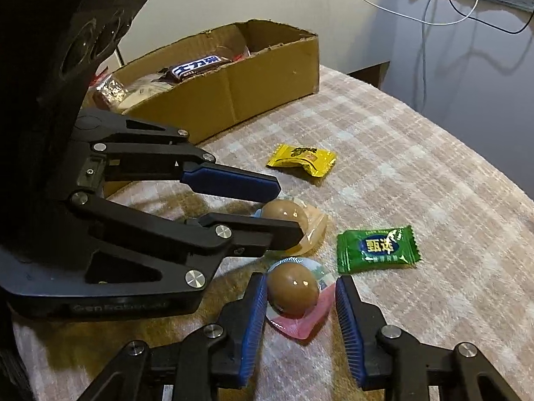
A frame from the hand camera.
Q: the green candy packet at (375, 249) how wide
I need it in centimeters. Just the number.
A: 2.3
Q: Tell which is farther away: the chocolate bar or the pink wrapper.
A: chocolate bar
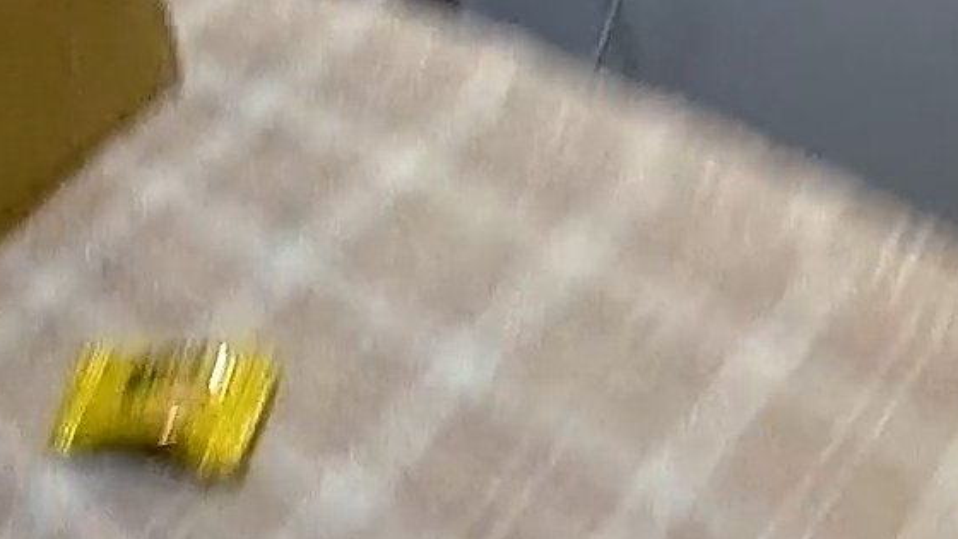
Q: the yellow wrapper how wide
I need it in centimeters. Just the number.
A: 2.6
